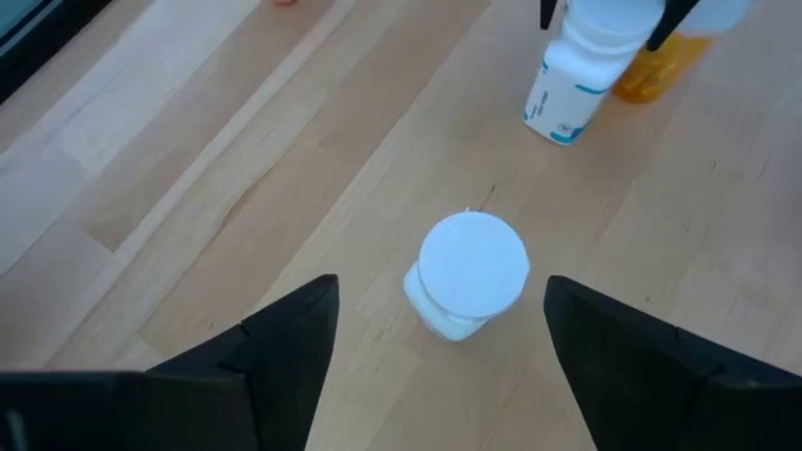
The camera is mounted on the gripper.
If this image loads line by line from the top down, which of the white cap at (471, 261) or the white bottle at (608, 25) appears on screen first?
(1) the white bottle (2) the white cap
1
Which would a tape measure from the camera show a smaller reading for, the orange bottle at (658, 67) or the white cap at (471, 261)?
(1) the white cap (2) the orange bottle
1
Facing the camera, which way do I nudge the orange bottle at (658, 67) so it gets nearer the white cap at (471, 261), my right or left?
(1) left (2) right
2
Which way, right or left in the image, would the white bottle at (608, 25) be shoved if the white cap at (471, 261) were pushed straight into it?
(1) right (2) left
1
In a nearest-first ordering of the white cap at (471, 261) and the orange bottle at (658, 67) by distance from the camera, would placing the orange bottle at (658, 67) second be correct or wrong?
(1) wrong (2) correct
2
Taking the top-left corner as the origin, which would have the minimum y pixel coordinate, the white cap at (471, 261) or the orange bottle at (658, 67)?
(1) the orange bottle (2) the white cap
1
